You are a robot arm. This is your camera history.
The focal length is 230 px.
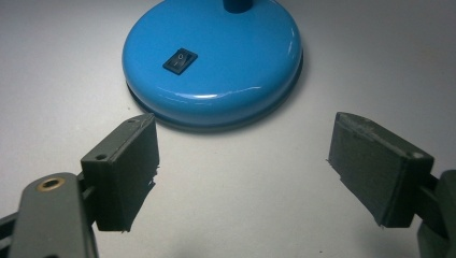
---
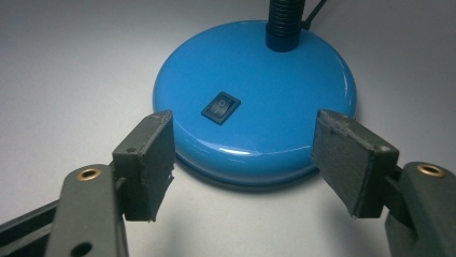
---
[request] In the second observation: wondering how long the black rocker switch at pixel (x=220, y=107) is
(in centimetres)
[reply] 2.1 cm
